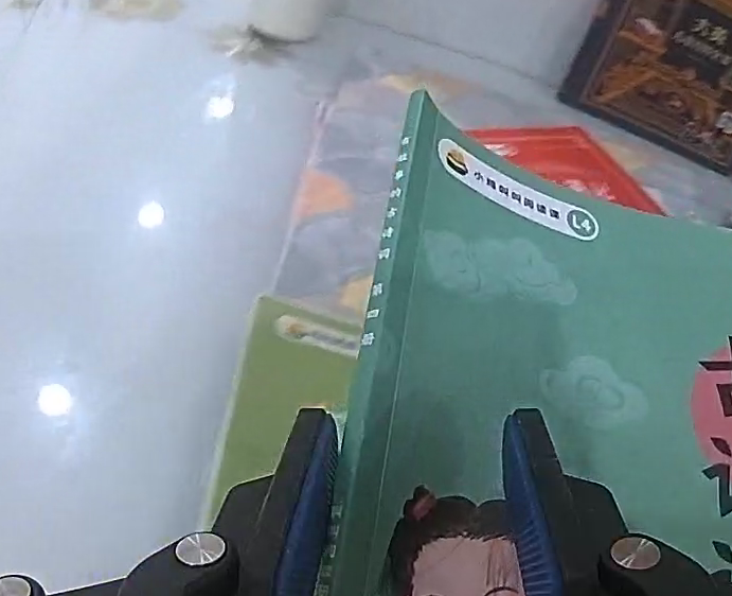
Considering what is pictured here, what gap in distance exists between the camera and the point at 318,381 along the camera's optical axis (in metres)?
0.22

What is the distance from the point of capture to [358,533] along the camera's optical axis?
117mm

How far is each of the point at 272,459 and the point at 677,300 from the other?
0.13 metres

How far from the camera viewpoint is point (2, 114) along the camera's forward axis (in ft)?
1.12

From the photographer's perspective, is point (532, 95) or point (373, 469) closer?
point (373, 469)

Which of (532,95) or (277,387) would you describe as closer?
(277,387)

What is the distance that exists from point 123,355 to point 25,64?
263 millimetres

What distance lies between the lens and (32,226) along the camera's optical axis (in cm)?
28.6

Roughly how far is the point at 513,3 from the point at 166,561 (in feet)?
1.91

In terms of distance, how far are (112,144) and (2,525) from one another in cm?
23.0

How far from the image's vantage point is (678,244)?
183 mm

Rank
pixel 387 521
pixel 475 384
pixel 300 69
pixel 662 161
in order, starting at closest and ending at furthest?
pixel 387 521
pixel 475 384
pixel 300 69
pixel 662 161

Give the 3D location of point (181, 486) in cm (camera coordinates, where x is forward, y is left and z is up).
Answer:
(21.9, 6.6, -6.7)

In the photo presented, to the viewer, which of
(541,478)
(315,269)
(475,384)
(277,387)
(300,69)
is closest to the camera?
(541,478)

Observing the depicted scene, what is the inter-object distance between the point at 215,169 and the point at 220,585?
0.31 metres

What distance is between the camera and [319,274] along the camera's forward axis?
30.8 cm

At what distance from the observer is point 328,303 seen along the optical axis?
0.970ft

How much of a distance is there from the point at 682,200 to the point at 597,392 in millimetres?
408

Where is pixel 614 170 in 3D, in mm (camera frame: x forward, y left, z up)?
(441, -180, 92)

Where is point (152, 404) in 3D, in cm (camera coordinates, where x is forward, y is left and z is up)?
(23.9, 8.2, -4.1)

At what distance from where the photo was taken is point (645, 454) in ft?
0.48

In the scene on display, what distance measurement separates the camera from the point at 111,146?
1.133 ft

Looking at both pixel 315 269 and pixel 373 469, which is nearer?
pixel 373 469
